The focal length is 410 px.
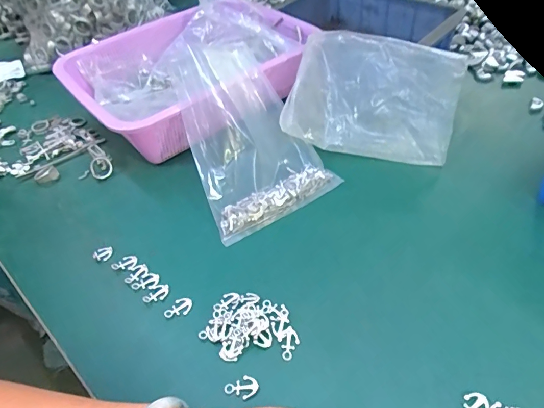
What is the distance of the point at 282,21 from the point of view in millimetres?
565

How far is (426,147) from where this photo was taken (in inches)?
17.84

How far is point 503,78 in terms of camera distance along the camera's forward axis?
559 mm

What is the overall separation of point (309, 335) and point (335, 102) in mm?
264

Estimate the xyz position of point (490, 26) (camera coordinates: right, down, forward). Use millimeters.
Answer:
(341, -276, 632)

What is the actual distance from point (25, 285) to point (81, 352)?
0.341ft

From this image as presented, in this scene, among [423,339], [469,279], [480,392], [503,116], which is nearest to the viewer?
[480,392]

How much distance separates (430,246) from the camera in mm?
385

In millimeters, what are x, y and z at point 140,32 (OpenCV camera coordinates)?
(-187, -242, 574)

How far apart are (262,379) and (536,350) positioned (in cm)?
21.0

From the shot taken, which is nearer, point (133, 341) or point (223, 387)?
point (223, 387)

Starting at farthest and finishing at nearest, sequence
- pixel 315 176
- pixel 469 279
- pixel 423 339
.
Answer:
pixel 315 176
pixel 469 279
pixel 423 339

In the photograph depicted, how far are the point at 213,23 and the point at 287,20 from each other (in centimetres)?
10.4

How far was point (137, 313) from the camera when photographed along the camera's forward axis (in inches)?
14.03

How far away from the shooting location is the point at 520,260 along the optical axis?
36.3 centimetres

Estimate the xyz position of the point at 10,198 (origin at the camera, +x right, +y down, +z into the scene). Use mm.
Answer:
(-301, -6, 467)

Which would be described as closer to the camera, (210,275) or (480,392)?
(480,392)

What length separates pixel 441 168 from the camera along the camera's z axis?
0.451m

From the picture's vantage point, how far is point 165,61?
568mm

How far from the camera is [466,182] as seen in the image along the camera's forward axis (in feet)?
1.430

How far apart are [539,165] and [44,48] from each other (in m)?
0.717

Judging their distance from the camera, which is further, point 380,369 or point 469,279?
point 469,279

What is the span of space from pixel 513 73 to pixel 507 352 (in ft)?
1.367
